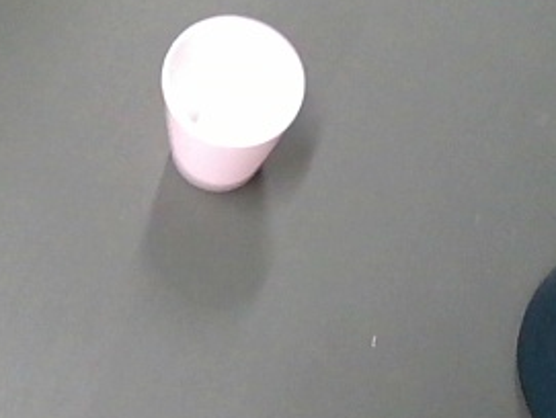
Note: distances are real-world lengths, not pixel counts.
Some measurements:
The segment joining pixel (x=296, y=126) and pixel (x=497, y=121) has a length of 13.8 centimetres.
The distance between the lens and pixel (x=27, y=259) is 45.6 centimetres.
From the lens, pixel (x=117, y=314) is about 45.3 centimetres away.
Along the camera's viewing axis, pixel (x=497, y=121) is 54.8 centimetres out.
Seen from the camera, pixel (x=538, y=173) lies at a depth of 53.8 centimetres.
